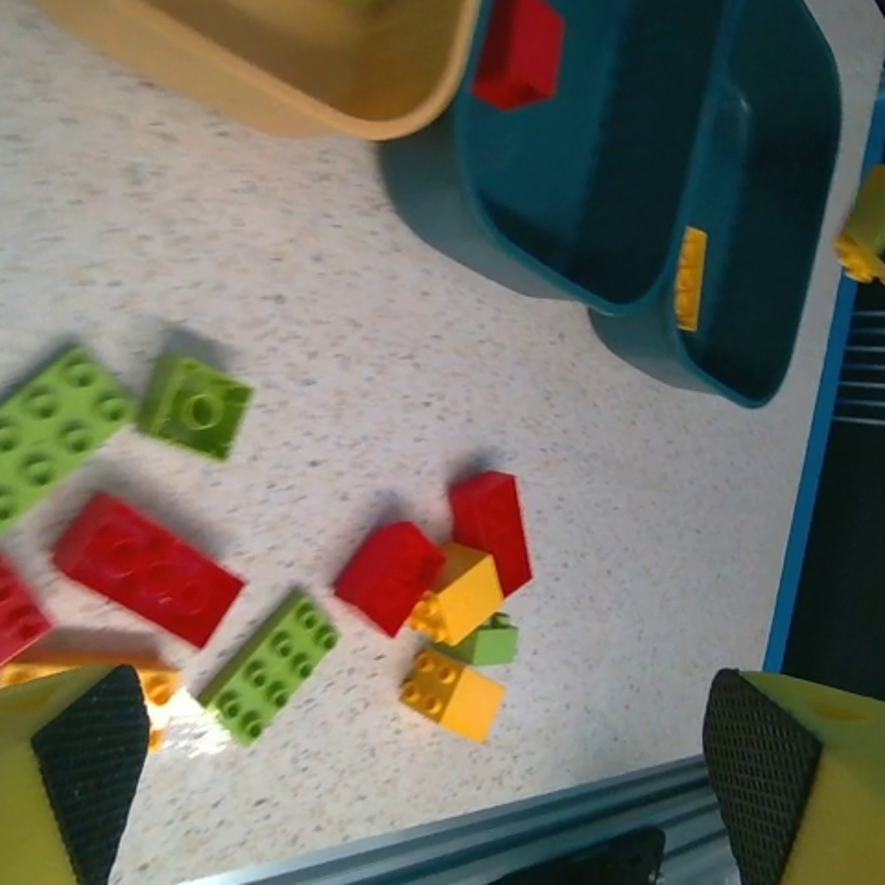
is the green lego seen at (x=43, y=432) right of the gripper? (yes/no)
no
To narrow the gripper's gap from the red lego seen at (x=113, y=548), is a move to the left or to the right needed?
left
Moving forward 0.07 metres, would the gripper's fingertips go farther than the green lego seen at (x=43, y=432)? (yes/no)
no
